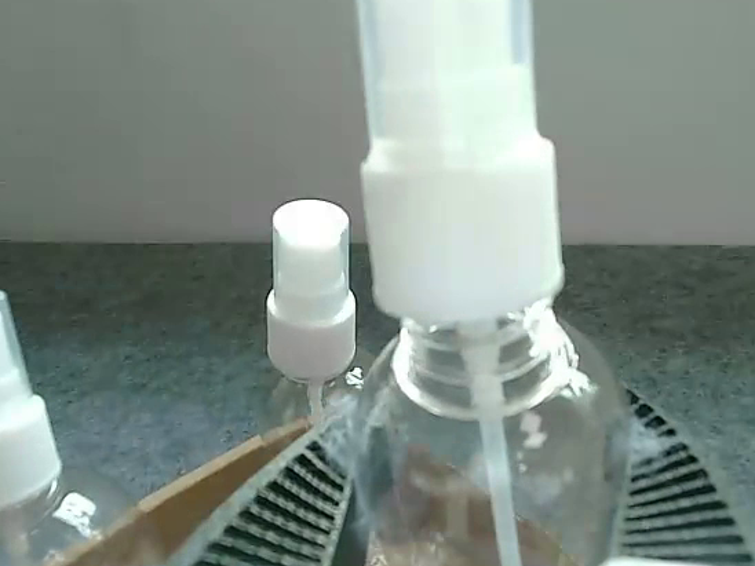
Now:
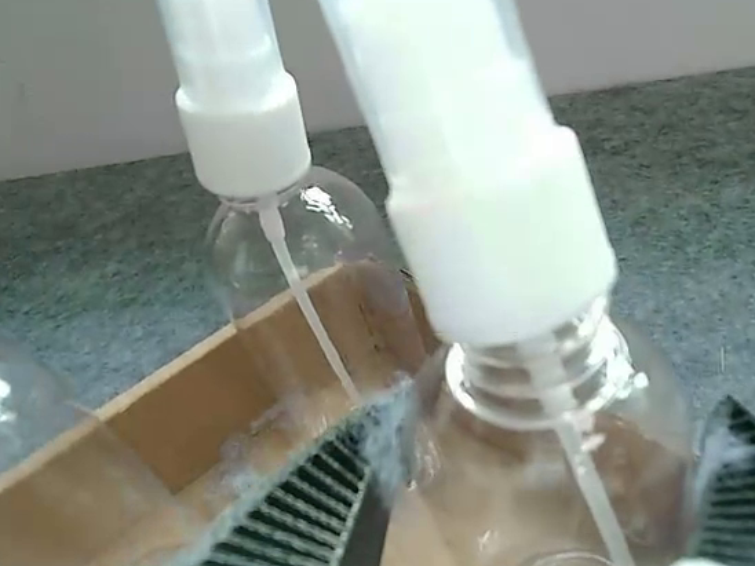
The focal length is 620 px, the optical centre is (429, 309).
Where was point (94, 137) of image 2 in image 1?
[118, 218]
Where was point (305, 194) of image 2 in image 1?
[349, 374]
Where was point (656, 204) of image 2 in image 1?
[613, 364]
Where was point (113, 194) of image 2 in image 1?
[129, 275]
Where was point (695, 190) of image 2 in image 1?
[646, 356]
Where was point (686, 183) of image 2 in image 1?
[640, 348]
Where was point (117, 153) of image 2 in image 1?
[137, 235]
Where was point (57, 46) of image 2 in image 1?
[102, 139]
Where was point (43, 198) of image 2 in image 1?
[60, 268]
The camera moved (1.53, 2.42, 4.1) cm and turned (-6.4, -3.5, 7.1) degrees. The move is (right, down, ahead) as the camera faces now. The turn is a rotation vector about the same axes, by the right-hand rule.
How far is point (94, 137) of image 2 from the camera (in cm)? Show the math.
Same point in image 1: (118, 218)
Lens distortion: small
Corrected for the turn = (118, 218) rotated by (6.4, 3.5, -7.1) degrees = (146, 187)
Parallax in x = 146 - 94 = 52 px
Pixels from centre = 146 - 429 = -283 px
Depth = (focal length * move right - pixels from centre * move ahead) / parallax = (620 * 1.53 - (-283) * 4.1) / 52 = (948.6 - (-1160.3)) / 52 = 2108.9 / 52 = 40.6 cm
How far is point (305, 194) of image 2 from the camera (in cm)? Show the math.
Same point in image 1: (349, 374)
Lens distortion: small
Corrected for the turn = (349, 374) rotated by (6.4, 3.5, -7.1) degrees = (392, 311)
Parallax in y = 311 - 194 = 117 px
Pixels from centre = 311 - 309 = 2 px
Depth = (focal length * move down - pixels from centre * move ahead) / parallax = (620 * 2.42 - 2 * 4.1) / 117 = (1500.4 - 8.2) / 117 = 1492.2 / 117 = 12.8 cm
